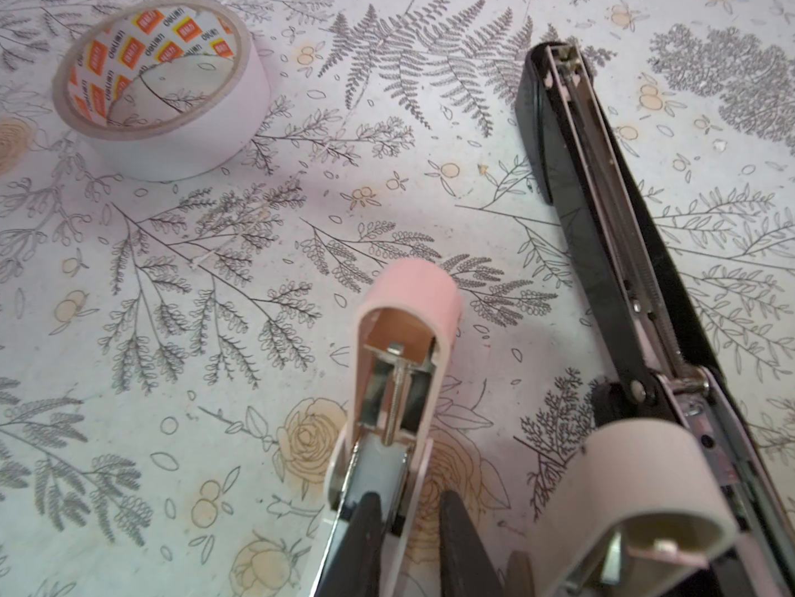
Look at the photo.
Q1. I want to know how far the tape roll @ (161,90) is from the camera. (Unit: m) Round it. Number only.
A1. 0.20

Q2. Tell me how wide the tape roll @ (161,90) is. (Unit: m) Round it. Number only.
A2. 0.09

